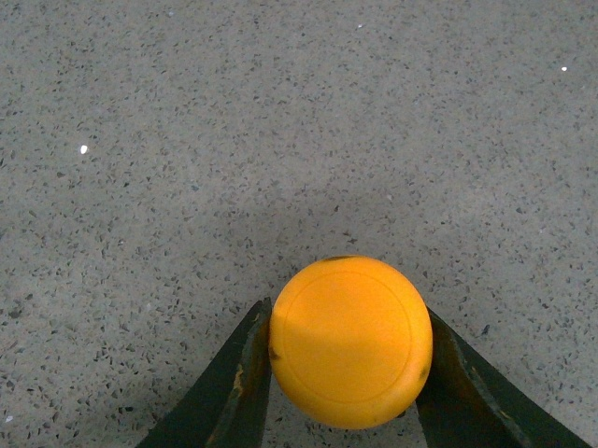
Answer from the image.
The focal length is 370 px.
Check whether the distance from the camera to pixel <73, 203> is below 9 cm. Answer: No
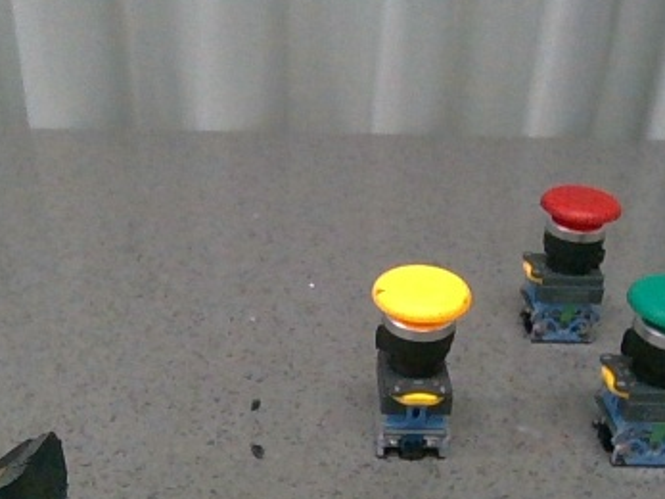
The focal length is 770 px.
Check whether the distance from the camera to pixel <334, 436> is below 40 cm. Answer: Yes
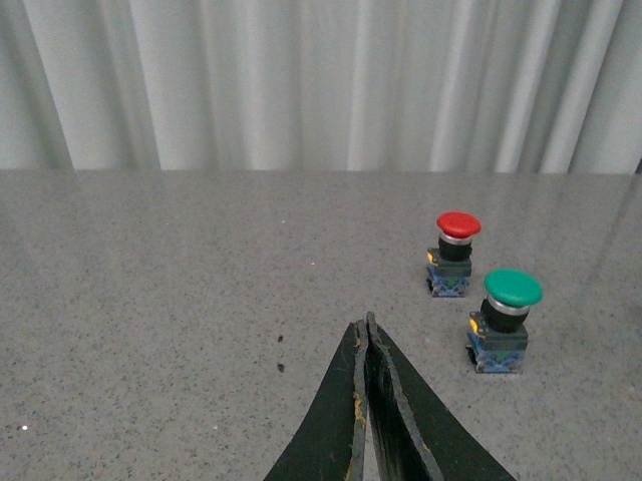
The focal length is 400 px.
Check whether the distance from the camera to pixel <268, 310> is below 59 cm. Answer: Yes
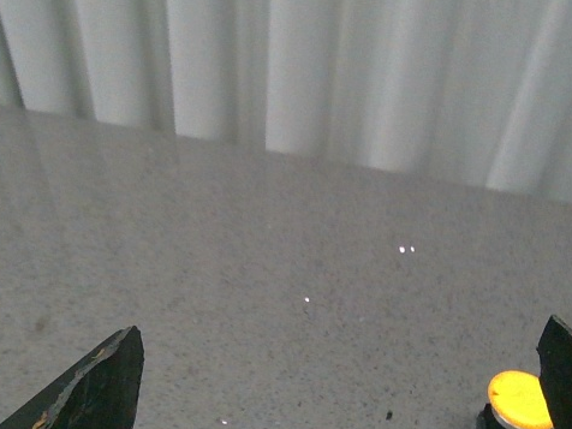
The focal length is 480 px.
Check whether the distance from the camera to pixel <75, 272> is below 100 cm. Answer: Yes
